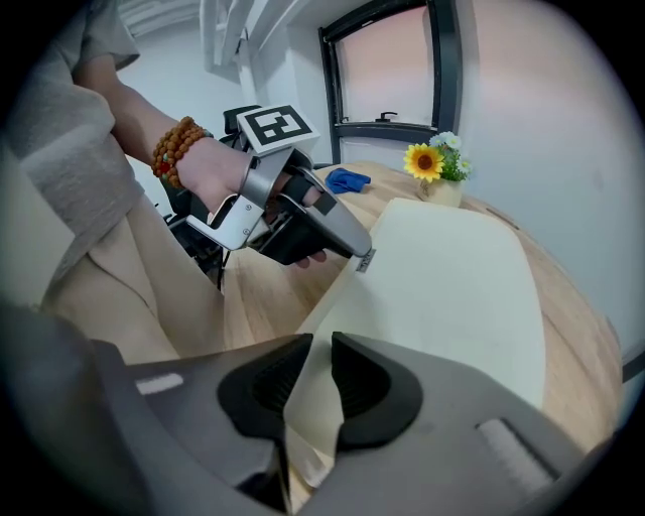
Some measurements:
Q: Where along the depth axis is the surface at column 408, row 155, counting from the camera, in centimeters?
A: 29.5 cm
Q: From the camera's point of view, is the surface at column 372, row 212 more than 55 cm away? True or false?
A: False
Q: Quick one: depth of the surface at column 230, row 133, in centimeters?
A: 70.9 cm
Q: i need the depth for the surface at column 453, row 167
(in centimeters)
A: 24.2 cm
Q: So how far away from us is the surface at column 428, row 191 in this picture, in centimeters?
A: 32.5 cm
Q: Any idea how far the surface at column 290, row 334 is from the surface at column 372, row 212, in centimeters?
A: 30.4 cm
